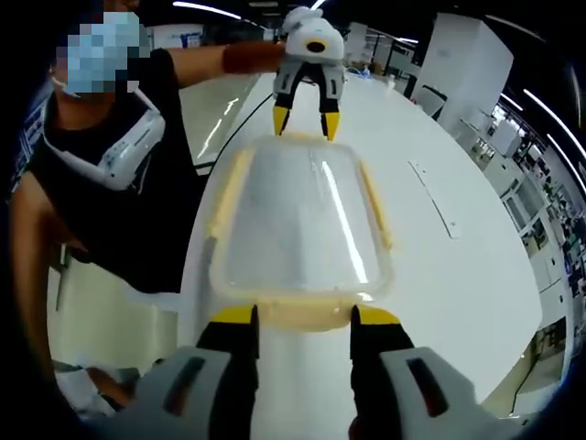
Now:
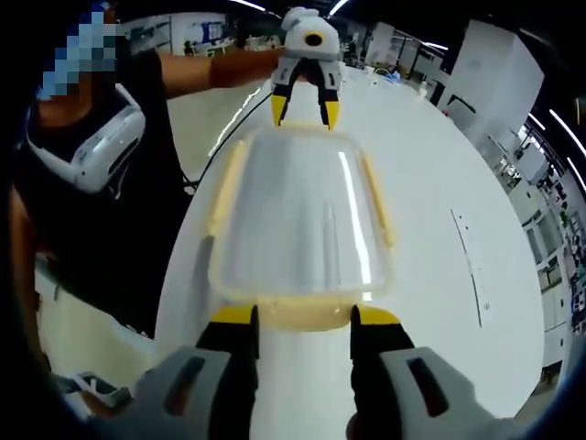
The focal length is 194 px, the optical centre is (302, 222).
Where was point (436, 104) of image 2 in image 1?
[410, 97]
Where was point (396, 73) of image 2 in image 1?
[366, 70]
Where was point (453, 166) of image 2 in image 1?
[413, 135]
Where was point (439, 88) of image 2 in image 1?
[412, 80]
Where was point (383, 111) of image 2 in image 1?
[352, 101]
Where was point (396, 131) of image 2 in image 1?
[362, 114]
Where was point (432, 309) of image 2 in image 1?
[399, 216]
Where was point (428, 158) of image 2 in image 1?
[390, 130]
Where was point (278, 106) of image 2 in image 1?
moved
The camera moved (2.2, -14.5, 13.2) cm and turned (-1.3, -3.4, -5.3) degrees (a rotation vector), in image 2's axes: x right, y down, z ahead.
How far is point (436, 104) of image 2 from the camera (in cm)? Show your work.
Match in image 1: (410, 97)
Lens distortion: too large to triangulate
Depth ≈ 232.5 cm
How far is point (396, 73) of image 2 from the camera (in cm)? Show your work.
Match in image 1: (366, 70)
Lens distortion: too large to triangulate
Depth ≈ 110.4 cm
